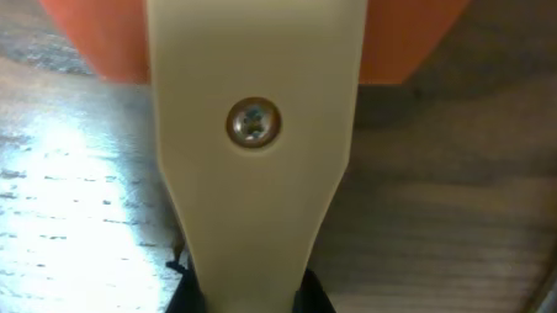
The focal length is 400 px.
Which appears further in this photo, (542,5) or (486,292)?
(486,292)

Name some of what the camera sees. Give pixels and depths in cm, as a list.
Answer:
- scraper [256,122]: 6.6 cm

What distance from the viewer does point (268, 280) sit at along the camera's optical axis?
78 mm

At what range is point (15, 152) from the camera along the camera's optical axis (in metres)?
0.080

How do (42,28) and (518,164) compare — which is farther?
(518,164)

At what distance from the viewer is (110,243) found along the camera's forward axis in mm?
90

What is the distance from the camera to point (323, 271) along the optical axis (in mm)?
100

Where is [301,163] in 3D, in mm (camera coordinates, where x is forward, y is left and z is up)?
(69, -4, -1)

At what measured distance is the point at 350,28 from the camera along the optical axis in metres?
0.062

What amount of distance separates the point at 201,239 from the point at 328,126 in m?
0.031

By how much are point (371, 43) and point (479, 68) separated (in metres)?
0.031

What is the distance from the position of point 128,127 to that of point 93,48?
2.0 centimetres

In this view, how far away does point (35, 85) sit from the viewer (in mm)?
75

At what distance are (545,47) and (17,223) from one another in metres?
0.119

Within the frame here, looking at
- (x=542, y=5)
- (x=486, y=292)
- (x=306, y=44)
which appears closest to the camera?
(x=306, y=44)

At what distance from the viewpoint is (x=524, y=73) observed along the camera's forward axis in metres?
0.088

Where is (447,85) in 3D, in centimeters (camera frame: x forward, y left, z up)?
(8.7, -3.5, 1.5)

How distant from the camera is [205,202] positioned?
7.0 centimetres
